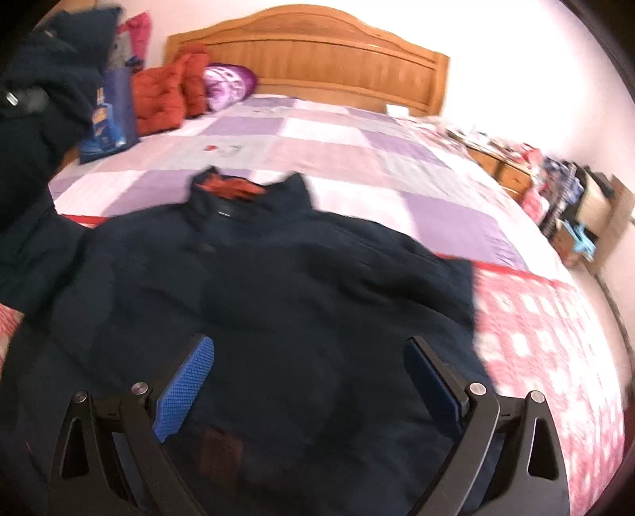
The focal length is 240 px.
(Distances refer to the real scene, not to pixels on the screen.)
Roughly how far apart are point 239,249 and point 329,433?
219 millimetres

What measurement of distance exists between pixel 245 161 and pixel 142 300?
43.1cm

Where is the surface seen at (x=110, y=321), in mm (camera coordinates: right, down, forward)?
(-215, 59, 186)

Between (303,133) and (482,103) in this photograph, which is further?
(482,103)

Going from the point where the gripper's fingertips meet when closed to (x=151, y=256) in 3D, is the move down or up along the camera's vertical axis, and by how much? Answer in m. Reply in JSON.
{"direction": "up", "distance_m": 0.049}

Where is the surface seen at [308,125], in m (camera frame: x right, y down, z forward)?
(-0.017, -0.548, 0.832)

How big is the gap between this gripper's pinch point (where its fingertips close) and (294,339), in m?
0.080

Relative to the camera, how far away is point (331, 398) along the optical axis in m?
0.165

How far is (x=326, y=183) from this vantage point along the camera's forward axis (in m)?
0.470

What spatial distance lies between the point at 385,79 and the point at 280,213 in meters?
1.579

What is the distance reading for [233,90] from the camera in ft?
3.213

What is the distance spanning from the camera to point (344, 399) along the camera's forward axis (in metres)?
0.162

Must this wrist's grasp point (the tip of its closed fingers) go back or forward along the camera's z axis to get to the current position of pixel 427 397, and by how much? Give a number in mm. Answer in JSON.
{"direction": "back", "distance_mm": 49}

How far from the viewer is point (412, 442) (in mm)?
135

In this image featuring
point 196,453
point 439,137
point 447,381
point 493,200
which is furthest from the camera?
point 439,137

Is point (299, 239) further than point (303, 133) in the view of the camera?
No

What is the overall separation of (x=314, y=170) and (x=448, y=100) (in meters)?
1.602

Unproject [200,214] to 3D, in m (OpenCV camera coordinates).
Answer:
(-0.157, -0.072, 0.309)

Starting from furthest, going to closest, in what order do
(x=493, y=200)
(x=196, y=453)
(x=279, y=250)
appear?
1. (x=493, y=200)
2. (x=279, y=250)
3. (x=196, y=453)

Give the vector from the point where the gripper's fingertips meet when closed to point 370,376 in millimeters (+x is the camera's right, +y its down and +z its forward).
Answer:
(44, 49, 40)

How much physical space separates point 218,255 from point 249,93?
4.728ft

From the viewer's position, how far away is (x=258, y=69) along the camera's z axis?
46.59 inches

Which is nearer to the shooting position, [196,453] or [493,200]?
[196,453]

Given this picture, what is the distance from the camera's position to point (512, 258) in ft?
1.278

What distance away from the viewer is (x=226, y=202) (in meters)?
0.334

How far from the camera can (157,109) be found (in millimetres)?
694

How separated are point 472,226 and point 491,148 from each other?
151.2 centimetres
